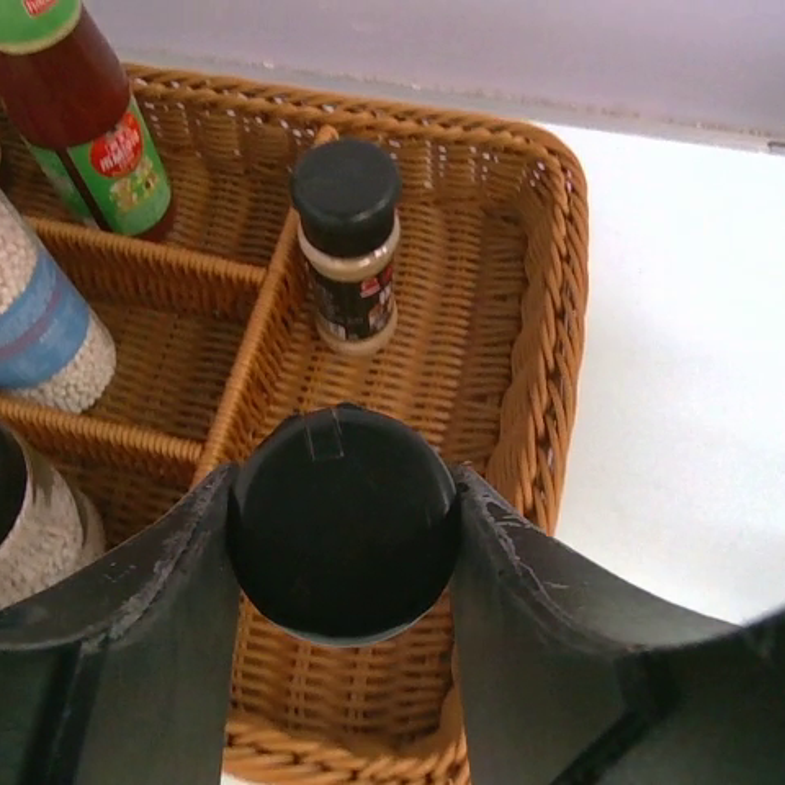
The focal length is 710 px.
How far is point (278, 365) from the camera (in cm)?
33.5
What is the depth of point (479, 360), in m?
0.338
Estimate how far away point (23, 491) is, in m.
0.232
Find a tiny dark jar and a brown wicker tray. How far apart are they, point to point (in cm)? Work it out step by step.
Tiny dark jar: at (347, 183), depth ≈ 25.4 cm
Brown wicker tray: at (347, 712), depth ≈ 27.9 cm
Gap across the image ≈ 20.3 cm
Depth gap = 27.9 - 25.4 = 2.5 cm
Distance = √(gap across the image² + depth gap²) = √(20.3² + 2.5²) = 20.5 cm
